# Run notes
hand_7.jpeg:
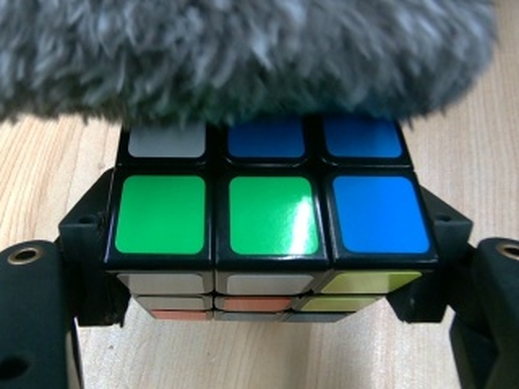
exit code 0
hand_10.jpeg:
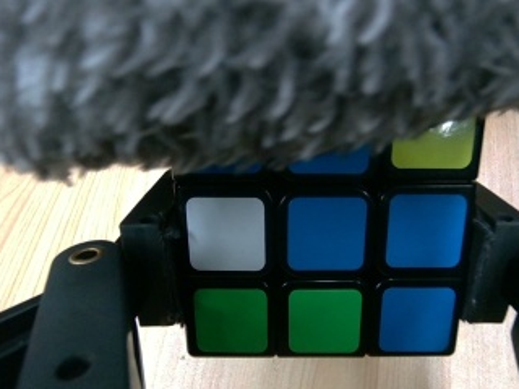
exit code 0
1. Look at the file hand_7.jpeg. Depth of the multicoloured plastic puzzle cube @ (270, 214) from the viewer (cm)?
7.0 cm, roughly.
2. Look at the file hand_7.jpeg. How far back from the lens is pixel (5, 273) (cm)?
Estimated at 6.1 cm.
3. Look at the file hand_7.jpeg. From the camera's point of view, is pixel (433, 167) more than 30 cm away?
No
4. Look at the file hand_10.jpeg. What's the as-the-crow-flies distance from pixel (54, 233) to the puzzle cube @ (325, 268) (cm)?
Best guess: 19.4 cm.
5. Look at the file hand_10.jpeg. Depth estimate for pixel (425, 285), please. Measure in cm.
Estimated at 7.6 cm.
